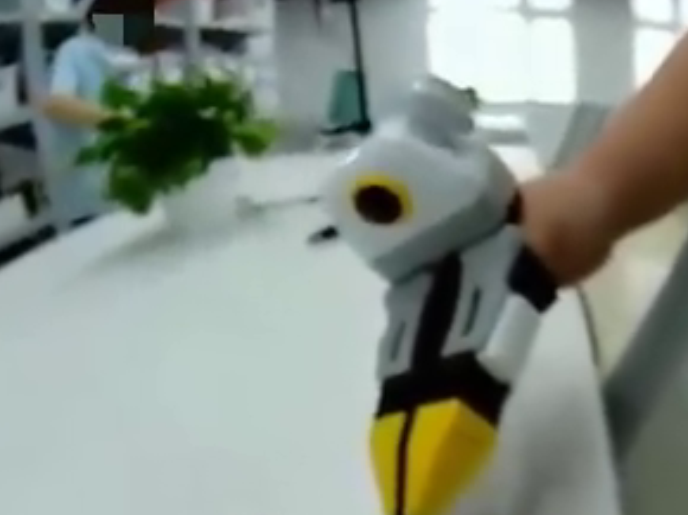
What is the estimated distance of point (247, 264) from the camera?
67.1 centimetres

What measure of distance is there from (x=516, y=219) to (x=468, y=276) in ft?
0.130

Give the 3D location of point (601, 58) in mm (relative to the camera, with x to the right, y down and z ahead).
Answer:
(2335, -2057, 4128)

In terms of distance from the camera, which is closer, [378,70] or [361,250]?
[361,250]

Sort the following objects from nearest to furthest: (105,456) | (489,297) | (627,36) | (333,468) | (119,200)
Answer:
1. (489,297)
2. (333,468)
3. (105,456)
4. (119,200)
5. (627,36)

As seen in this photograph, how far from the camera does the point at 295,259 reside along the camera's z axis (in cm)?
66.6

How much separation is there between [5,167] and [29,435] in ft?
9.284

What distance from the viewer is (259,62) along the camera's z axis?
433.2 centimetres

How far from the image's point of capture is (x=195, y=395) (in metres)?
0.364

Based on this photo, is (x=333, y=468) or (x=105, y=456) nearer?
(x=333, y=468)

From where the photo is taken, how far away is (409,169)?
0.701ft

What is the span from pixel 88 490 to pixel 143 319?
286 millimetres

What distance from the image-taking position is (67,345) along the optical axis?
50.2 centimetres

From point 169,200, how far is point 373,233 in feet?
2.349

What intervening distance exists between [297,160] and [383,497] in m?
1.661

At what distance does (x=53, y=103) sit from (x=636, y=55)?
467.5cm

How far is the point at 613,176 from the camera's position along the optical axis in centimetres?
26.6

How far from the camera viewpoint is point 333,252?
26.59 inches

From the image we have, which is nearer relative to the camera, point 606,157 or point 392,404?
point 392,404

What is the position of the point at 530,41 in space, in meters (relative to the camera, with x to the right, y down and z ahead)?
(1.685, -2.174, 4.323)

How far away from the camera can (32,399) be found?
39.3cm

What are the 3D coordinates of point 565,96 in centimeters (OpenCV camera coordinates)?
(202.9, -164.9, 433.9)

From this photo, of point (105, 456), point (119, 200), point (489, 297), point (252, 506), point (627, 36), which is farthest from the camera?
point (627, 36)
